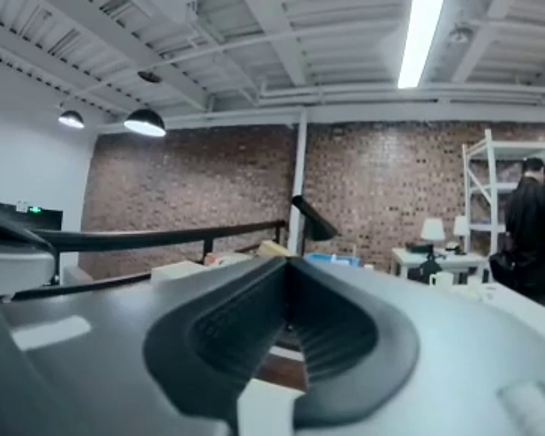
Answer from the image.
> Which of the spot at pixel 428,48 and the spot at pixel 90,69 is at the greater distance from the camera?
the spot at pixel 90,69
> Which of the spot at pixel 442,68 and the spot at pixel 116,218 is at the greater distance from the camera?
the spot at pixel 116,218
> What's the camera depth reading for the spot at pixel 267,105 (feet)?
approx. 10.2 feet
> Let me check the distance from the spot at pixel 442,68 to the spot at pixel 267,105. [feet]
approx. 8.2 feet
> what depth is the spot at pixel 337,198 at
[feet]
approx. 9.3 feet
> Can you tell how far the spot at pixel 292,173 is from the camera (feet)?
approx. 10.1 feet
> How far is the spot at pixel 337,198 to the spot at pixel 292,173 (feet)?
approx. 2.3 feet
